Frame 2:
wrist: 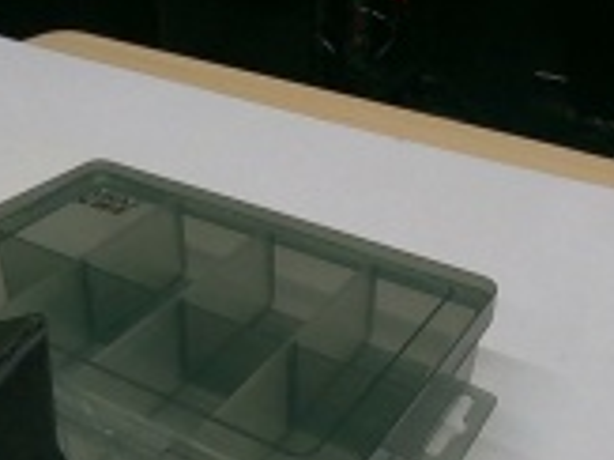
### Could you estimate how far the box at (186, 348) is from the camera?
About 30.6 cm.

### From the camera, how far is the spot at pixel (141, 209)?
About 37.9 cm.

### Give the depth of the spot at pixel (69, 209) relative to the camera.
About 37.3 cm.

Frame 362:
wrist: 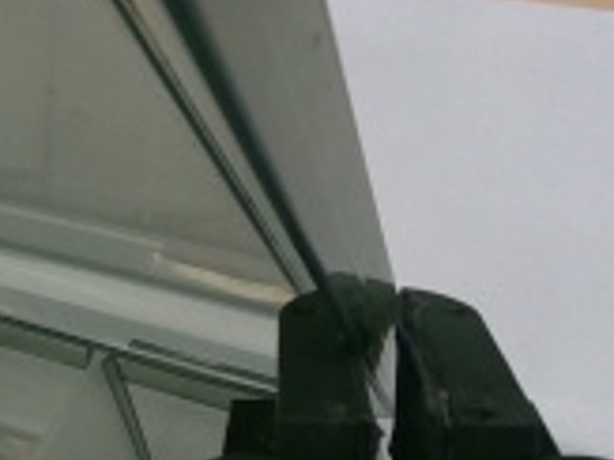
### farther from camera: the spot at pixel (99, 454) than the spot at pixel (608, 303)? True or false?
False.

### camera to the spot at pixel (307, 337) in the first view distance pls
About 28.9 cm.

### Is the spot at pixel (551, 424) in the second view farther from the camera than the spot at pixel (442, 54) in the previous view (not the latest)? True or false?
False.

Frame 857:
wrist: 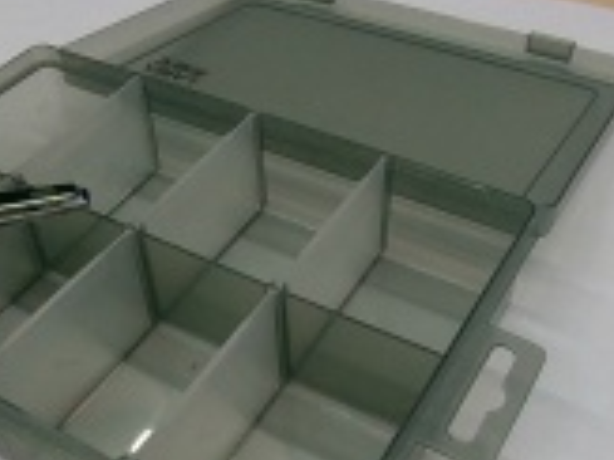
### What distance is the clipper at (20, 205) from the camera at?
About 22.4 cm.

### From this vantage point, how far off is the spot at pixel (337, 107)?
About 34.7 cm.

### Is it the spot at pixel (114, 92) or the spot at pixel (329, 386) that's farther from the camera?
The spot at pixel (114, 92).

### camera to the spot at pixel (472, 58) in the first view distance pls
About 208.4 cm.

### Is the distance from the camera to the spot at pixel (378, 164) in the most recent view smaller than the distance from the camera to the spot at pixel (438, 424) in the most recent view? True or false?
False.

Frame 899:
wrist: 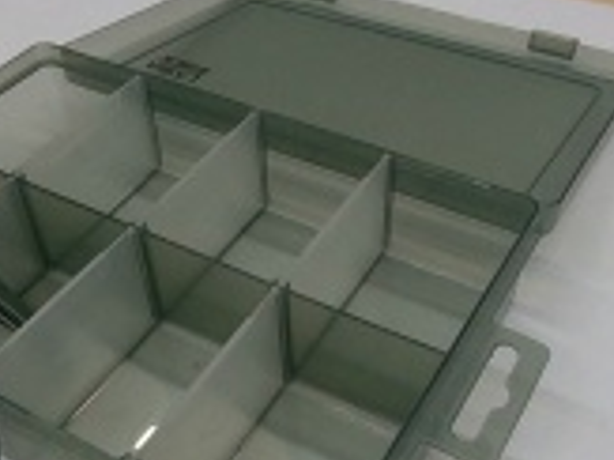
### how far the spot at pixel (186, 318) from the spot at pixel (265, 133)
About 6.9 cm.

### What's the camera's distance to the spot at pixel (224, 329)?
About 24.4 cm.

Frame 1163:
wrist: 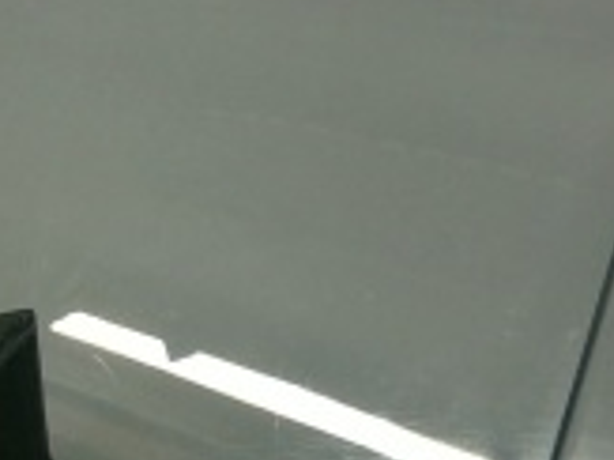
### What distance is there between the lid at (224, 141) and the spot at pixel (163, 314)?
About 3.0 cm.

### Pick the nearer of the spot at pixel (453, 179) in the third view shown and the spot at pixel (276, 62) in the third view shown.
The spot at pixel (453, 179) in the third view shown.

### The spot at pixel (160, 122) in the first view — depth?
About 54.5 cm.

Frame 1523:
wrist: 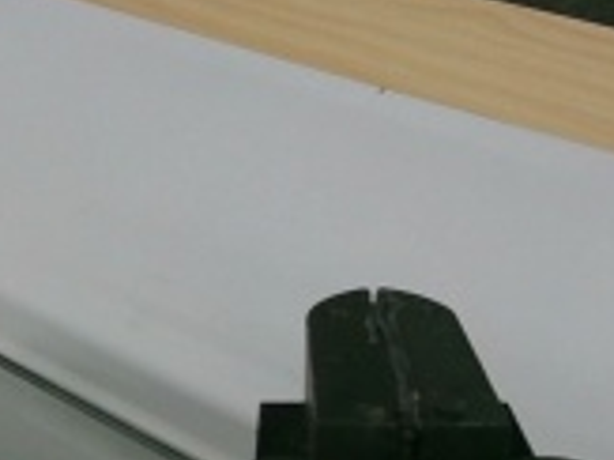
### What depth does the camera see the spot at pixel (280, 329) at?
About 28.6 cm.

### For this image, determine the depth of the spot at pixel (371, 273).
About 29.6 cm.

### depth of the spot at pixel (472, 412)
About 7.9 cm.

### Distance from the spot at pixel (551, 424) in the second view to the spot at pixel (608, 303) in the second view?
About 3.8 cm.

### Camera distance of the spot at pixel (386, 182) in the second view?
About 23.0 cm.

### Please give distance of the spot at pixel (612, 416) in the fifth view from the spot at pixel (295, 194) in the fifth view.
About 5.7 cm.

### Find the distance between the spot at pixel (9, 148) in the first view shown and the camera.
About 50.4 cm.

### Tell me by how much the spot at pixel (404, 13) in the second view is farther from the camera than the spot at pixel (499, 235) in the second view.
About 7.6 cm.

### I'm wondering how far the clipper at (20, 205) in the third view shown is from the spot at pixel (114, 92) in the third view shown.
About 9.0 cm.

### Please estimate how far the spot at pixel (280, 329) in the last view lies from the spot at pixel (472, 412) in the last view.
About 21.0 cm.

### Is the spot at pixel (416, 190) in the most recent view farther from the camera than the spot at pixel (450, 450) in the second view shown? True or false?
True.

